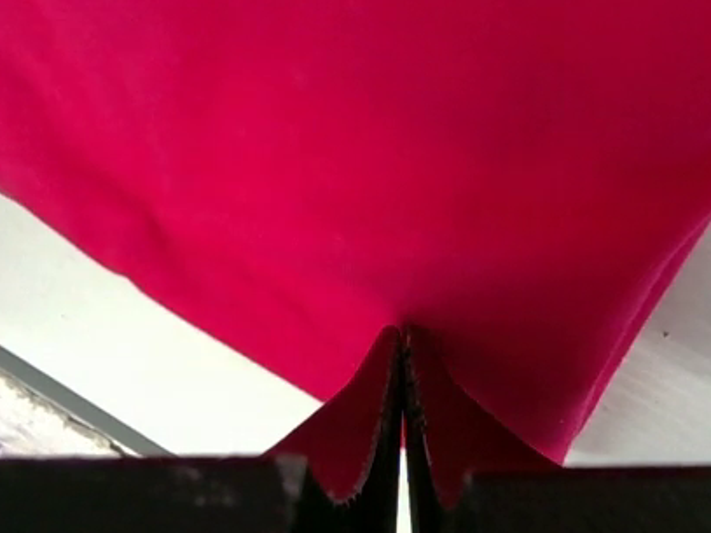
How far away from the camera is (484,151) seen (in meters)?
0.118

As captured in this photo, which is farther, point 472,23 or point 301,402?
point 301,402

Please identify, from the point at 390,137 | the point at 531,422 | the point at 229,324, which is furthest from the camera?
the point at 229,324

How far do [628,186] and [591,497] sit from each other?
85 mm

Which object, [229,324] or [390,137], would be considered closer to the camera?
[390,137]

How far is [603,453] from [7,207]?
211 mm

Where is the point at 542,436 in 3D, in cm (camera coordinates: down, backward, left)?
(3.8, -15.2, -4.2)

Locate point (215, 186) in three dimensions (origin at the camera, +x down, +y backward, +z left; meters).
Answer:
(-0.018, -0.158, 0.031)

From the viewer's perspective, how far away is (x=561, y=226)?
118 mm

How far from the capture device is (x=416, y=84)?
11.7cm

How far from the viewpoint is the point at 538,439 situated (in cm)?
15.2

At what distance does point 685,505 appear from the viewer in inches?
1.25

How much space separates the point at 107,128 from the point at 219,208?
3.3cm

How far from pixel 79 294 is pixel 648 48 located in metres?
0.225

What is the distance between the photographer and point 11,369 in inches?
13.84

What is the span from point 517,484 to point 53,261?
25.2 cm

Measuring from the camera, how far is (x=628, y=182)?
0.351 feet

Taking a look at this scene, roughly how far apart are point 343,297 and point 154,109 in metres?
0.059

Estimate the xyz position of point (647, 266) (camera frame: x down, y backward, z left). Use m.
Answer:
(0.000, -0.114, -0.050)

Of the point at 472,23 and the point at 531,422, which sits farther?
the point at 531,422

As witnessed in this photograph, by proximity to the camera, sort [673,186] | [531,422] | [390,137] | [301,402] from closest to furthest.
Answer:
[673,186] → [390,137] → [531,422] → [301,402]

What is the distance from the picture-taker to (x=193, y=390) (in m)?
0.265

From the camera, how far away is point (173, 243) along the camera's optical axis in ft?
0.586
